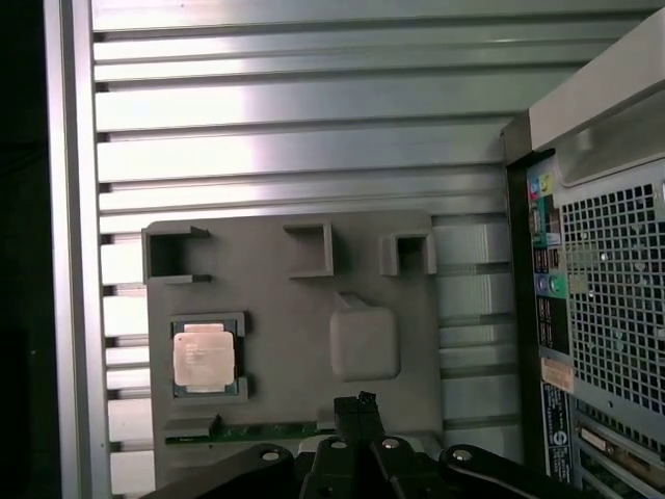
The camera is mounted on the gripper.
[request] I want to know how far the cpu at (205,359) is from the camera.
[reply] The camera is 295mm from the cpu at (205,359).
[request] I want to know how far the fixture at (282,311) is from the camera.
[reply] The camera is 313mm from the fixture at (282,311).
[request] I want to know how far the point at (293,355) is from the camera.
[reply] The camera is 312mm from the point at (293,355).
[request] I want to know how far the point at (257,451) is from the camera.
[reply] The camera is 107mm from the point at (257,451).
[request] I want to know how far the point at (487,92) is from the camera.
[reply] The camera is 327mm from the point at (487,92).
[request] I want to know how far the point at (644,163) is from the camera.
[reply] The camera is 196mm from the point at (644,163).
